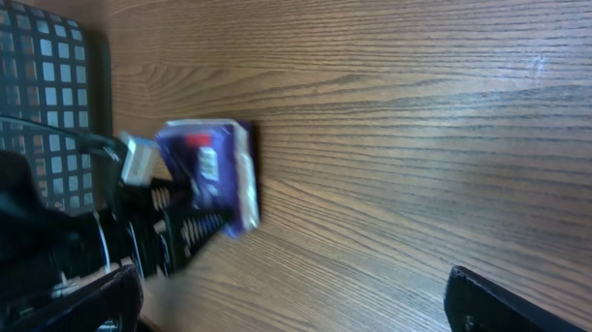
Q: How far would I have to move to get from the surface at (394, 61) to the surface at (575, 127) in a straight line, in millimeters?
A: 136 mm.
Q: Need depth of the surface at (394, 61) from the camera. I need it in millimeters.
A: 275 mm.
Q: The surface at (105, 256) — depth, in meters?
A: 0.273 m.
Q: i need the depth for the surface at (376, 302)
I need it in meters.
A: 0.315 m.
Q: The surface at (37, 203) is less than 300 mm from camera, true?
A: Yes.
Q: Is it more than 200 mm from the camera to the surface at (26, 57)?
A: Yes.
